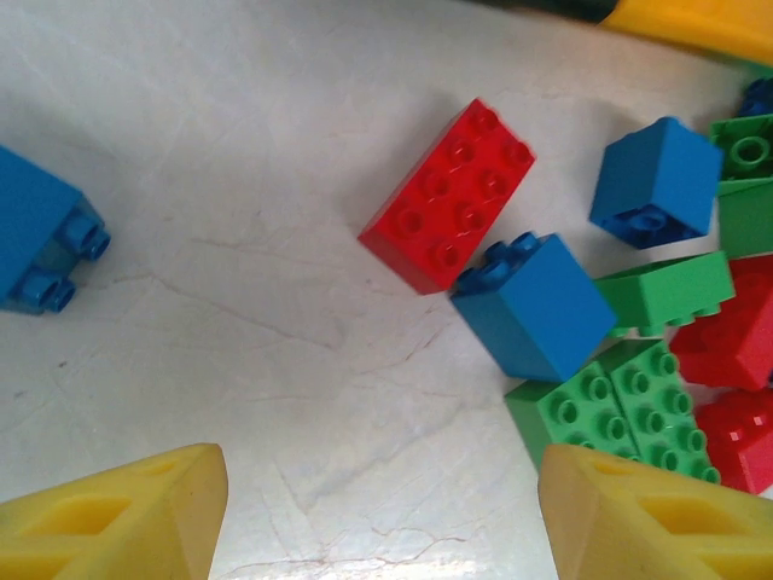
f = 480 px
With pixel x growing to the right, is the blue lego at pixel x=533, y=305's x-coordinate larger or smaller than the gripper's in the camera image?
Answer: larger
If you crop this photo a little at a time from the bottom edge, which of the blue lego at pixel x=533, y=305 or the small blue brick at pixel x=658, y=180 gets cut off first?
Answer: the blue lego
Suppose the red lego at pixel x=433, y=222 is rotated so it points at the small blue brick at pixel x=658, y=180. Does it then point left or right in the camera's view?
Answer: right
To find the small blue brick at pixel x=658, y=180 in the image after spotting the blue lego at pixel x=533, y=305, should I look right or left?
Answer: right
